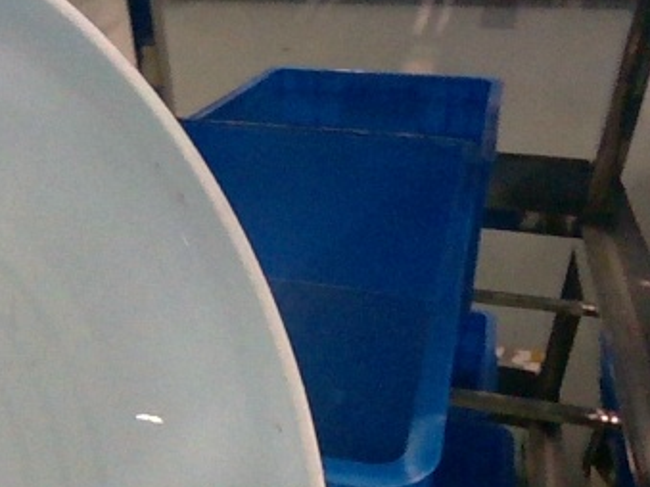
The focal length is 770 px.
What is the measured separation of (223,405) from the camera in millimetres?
94

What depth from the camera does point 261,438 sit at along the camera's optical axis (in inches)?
3.58

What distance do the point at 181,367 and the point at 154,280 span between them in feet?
0.04

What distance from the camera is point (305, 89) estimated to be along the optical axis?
1.16m

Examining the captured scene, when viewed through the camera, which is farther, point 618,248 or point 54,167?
point 618,248

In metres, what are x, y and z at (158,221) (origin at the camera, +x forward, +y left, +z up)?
(0.097, 0.021, 0.003)

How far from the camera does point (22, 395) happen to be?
112 millimetres

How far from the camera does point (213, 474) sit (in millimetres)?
96

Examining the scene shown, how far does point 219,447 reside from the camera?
9.5 cm

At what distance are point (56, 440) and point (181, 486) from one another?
2.3 centimetres

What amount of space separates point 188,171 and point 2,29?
0.04 m

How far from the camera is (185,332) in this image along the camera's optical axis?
0.10 meters

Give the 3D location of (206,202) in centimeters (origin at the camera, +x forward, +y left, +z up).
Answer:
(8.7, 1.4, 0.5)

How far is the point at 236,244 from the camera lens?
0.09m

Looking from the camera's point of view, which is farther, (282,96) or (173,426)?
(282,96)

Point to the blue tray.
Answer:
(355,254)
